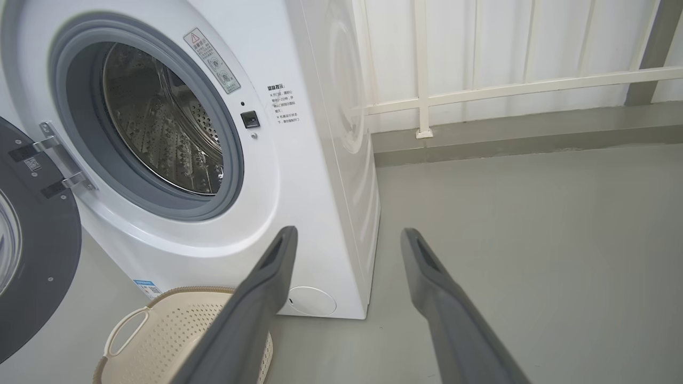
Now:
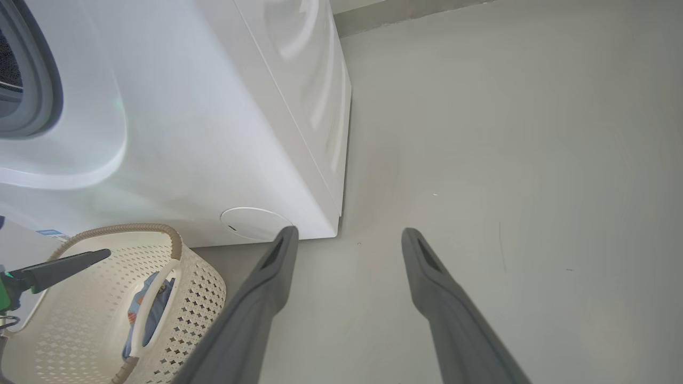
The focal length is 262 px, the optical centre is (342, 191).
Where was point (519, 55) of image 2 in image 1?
[504, 201]
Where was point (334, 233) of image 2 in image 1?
[363, 316]
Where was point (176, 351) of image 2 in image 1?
out of view
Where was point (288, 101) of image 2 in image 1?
[353, 225]
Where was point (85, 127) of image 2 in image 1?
[234, 222]
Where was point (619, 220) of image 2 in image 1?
[571, 333]
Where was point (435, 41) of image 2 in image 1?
[444, 181]
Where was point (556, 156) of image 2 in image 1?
[527, 280]
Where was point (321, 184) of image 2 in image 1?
[360, 278]
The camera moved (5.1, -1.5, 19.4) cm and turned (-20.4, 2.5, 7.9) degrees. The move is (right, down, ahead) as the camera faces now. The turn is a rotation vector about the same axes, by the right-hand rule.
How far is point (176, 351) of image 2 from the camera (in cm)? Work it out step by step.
In image 1: out of view, so can't triangulate
Depth by eye: about 31.1 cm
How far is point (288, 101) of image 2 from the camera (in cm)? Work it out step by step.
In image 1: (353, 225)
Lens distortion: small
Without the rotation = (353, 225) rotated by (20.4, -2.5, -7.9) degrees = (340, 130)
Disparity in x = 340 - 288 = 52 px
Pixels from centre = 340 - 342 = -2 px
Depth = (focal length * move right - pixels from centre * move ahead) / disparity = (262 * 5.1 - (-2) * 19.4) / 52 = (1336.2 - (-38.8)) / 52 = 1375 / 52 = 26.4 cm
